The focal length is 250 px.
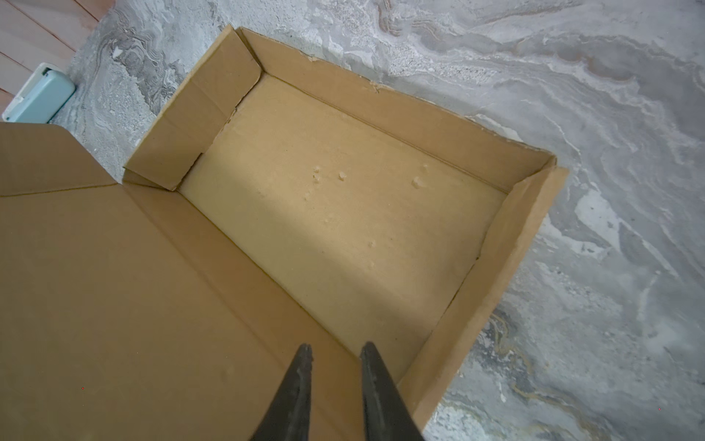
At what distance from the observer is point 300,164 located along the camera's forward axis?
23.3cm

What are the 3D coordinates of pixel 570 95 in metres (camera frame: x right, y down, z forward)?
(0.175, -0.084, 0.184)

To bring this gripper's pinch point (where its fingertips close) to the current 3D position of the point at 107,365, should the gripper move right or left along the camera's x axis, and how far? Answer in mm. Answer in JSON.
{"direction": "left", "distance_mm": 94}

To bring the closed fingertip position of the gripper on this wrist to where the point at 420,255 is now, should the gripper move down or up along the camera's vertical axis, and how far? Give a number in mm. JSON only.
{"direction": "up", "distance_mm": 23}

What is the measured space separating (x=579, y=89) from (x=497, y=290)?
170mm

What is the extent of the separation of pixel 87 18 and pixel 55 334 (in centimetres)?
61.2

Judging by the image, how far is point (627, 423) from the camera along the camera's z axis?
135mm

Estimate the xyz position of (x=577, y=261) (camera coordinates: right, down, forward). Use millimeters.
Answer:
(156, 27, 158)

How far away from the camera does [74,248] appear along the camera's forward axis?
0.139 meters

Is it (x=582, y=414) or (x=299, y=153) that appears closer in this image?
(x=582, y=414)

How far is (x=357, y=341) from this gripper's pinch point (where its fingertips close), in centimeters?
9.6

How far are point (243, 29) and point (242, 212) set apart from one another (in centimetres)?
16.1

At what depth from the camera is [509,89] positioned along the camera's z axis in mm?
197

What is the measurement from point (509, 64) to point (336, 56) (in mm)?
156

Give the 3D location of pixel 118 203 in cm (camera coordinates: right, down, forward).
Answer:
(-16.5, -0.8, 18.9)

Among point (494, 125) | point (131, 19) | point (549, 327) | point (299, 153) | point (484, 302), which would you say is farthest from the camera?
point (131, 19)

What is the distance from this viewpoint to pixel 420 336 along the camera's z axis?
171 mm

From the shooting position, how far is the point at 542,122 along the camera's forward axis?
18.5 centimetres

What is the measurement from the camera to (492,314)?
16.3 cm

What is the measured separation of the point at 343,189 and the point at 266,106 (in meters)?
0.127

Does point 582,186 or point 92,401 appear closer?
point 92,401

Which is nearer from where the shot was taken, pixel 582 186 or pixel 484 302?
pixel 484 302

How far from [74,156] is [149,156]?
49 millimetres

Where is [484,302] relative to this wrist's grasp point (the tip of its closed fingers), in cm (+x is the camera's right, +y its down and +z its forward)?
(7.4, -1.0, 2.7)

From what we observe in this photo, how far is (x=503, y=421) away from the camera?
0.149 meters

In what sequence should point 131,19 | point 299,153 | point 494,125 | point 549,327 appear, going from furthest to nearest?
point 131,19
point 299,153
point 494,125
point 549,327

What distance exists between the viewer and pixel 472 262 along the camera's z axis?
0.568 ft
